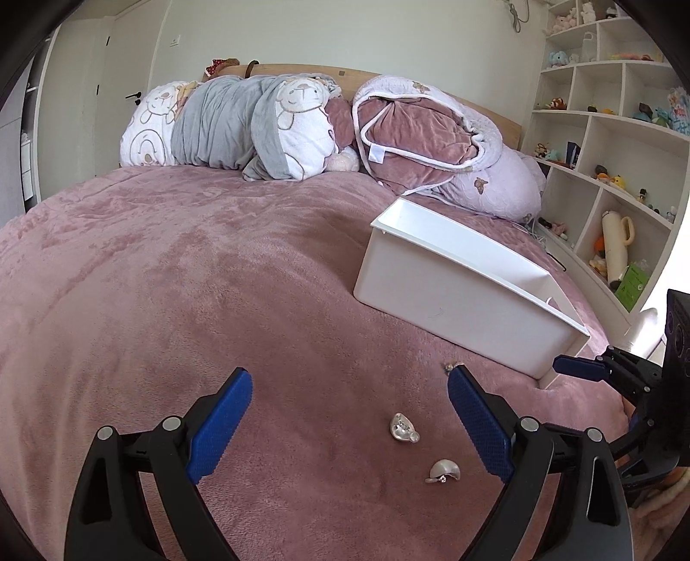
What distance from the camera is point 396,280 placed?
279 mm

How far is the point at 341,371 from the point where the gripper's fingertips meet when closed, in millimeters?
82

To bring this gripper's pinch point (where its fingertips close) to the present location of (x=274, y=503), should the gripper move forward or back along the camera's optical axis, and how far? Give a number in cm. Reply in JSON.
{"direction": "back", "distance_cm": 2.4}

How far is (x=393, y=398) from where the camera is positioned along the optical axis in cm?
21.4

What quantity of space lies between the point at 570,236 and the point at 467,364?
1.067 meters

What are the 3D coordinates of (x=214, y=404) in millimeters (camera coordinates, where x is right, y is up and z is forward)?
(-47, -38, 80)

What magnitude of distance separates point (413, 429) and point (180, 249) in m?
0.334

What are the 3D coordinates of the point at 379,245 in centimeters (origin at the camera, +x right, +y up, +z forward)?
(3.3, 5.3, 26.5)

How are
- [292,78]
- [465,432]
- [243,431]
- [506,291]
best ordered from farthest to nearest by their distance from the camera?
[292,78]
[506,291]
[465,432]
[243,431]

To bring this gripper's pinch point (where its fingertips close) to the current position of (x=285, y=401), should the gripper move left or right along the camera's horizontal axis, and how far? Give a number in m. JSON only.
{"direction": "left", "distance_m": 0.041}

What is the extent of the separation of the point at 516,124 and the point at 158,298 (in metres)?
1.684

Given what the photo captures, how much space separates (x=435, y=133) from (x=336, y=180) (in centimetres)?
41.3

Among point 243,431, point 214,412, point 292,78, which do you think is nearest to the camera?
point 214,412

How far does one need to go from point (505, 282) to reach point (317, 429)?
0.218 m

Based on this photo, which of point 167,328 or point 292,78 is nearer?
point 167,328

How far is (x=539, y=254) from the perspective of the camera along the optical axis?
695 mm

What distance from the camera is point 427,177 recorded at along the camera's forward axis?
83.6 centimetres

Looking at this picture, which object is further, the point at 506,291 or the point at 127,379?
the point at 506,291

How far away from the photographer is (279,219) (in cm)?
38.5

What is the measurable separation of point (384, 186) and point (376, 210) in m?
0.358

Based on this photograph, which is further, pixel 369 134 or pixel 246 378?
pixel 369 134

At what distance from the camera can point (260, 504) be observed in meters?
0.102

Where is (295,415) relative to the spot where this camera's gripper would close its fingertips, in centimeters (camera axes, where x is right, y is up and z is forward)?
(-3.4, -4.2, 2.8)

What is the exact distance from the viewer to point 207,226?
1.158ft

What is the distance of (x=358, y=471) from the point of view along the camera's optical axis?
0.496 ft

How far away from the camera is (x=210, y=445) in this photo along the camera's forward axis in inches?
2.66

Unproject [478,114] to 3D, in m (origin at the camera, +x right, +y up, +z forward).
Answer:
(0.588, 0.823, 0.872)
